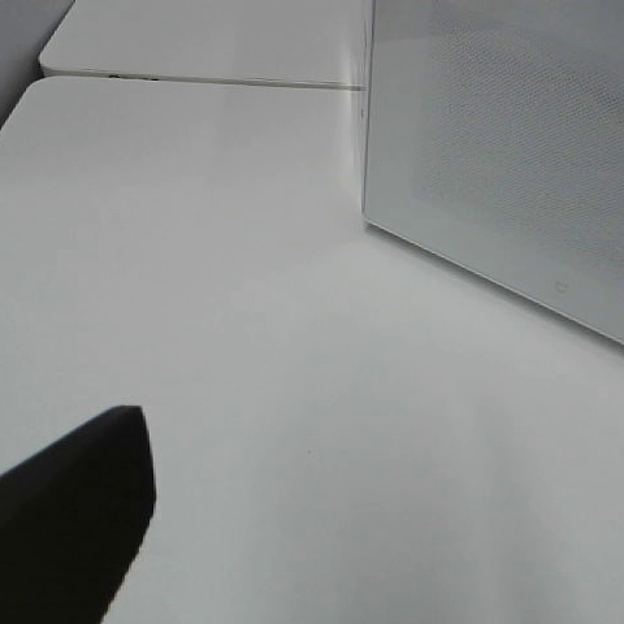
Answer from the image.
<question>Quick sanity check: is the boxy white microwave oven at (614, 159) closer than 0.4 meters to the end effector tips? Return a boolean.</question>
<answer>True</answer>
